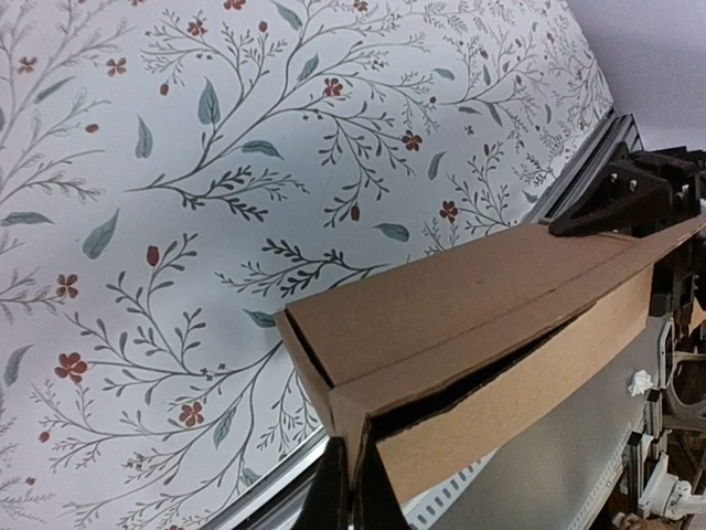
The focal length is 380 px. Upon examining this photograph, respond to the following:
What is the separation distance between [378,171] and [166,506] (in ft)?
0.892

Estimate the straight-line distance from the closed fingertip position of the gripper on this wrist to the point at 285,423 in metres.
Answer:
0.151

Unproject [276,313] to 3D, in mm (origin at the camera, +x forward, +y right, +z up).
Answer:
(225, -44, -33)

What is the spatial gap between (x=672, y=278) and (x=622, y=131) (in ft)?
1.541

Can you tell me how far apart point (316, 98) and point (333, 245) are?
102 mm

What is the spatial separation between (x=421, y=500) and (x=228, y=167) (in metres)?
0.203

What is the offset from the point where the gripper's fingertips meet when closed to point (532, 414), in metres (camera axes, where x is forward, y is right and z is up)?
(0.029, 0.068, -0.005)

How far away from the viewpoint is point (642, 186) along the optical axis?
17.5 centimetres

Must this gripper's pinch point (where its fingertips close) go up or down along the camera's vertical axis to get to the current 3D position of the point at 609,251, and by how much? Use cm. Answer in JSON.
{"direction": "up", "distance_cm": 5.7}

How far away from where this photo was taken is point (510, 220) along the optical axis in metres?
0.332

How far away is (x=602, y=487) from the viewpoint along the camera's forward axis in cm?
48.0

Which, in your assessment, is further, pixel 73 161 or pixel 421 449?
pixel 73 161

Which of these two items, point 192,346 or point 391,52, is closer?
point 192,346

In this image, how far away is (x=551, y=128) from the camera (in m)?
0.379

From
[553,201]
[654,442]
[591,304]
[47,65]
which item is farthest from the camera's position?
[654,442]

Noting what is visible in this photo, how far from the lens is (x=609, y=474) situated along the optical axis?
1.600 feet

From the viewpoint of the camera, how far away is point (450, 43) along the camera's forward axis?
305mm

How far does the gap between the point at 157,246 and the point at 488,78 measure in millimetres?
328

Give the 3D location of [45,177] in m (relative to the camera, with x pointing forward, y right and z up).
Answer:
(0.162, -0.172, 0.046)

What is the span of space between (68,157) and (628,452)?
898 mm

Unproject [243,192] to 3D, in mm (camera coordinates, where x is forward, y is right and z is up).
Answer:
(219, -64, 40)

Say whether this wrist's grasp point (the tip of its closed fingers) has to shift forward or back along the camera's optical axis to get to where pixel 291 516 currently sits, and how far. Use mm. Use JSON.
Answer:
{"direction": "back", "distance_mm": 32}

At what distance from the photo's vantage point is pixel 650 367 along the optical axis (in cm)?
55.7

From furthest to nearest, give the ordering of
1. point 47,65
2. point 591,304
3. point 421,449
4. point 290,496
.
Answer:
point 47,65 > point 591,304 > point 421,449 > point 290,496

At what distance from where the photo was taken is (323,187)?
0.798 feet

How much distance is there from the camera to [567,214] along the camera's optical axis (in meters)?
0.213

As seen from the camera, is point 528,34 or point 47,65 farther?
point 528,34
